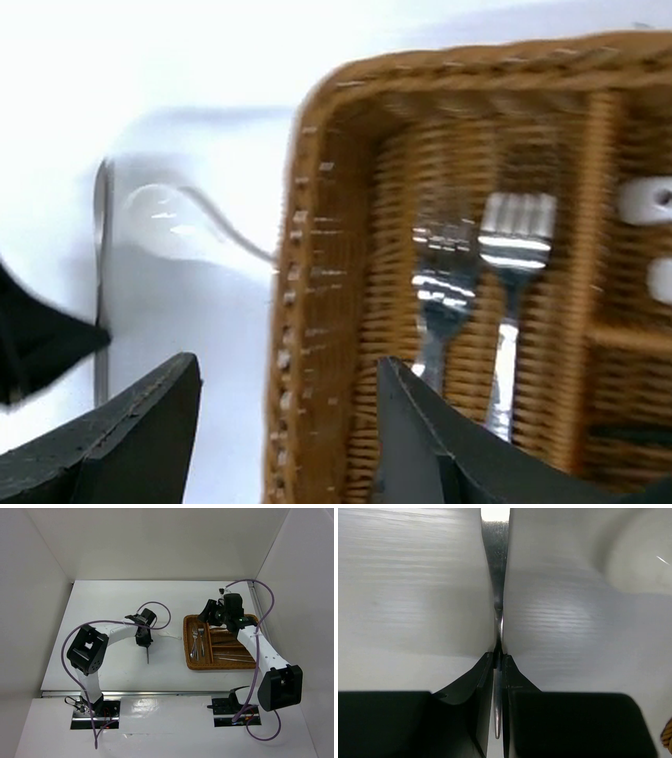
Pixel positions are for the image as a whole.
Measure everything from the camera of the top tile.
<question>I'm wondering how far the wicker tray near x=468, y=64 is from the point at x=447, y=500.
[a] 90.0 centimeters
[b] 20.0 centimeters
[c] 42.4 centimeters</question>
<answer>b</answer>
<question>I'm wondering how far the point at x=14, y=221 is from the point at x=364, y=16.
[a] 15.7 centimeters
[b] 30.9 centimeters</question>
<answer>b</answer>
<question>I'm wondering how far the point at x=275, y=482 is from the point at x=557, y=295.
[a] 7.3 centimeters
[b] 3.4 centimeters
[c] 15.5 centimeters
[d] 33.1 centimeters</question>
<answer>c</answer>
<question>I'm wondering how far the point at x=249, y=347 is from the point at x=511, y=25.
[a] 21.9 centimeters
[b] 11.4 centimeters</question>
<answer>a</answer>
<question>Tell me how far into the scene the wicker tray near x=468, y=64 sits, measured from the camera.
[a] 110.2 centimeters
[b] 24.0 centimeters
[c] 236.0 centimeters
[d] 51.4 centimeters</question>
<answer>b</answer>
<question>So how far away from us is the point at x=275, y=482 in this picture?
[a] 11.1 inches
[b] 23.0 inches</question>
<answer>a</answer>
